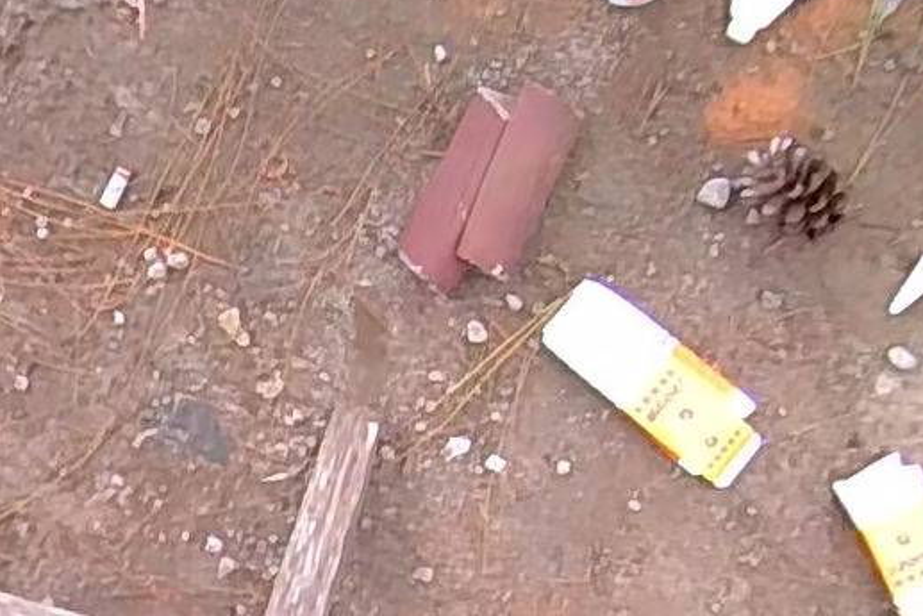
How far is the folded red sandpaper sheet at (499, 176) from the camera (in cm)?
61.7
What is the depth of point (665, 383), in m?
0.61
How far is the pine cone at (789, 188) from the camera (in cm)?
59.3
